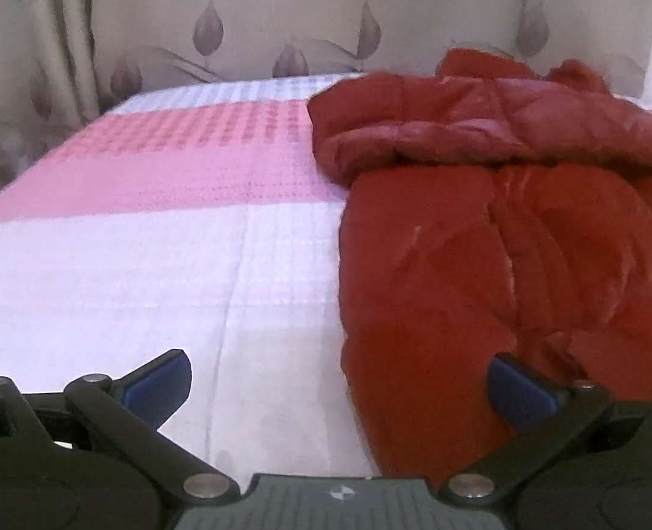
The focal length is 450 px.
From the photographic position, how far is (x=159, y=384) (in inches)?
4.53

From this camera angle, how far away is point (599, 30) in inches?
21.49

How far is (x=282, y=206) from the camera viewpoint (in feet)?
1.200

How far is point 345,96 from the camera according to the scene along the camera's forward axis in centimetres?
40.7

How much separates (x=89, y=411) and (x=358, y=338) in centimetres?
14.5

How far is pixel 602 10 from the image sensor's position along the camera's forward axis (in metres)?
0.521

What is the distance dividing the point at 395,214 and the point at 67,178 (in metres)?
0.361

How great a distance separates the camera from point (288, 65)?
68.1cm

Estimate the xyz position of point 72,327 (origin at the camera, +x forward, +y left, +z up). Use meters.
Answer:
(0.257, 0.163, -0.041)

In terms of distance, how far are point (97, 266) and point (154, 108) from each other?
0.399 m

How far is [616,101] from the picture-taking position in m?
0.364

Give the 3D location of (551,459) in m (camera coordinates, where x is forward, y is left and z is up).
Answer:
(0.066, -0.039, -0.034)

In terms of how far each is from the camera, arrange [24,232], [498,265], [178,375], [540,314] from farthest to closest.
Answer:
[24,232] → [498,265] → [540,314] → [178,375]

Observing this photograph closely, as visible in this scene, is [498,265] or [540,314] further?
[498,265]

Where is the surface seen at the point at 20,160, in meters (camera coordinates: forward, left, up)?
(0.769, 0.639, 0.212)

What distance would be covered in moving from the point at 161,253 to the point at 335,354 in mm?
159

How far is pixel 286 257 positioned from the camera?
0.311 m

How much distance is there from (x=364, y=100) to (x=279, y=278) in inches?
7.92

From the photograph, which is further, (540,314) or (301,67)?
(301,67)

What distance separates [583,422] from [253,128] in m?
0.505

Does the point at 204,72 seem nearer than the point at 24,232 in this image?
No

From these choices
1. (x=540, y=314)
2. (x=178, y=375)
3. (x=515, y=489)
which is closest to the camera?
(x=515, y=489)

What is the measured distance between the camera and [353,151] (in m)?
0.346
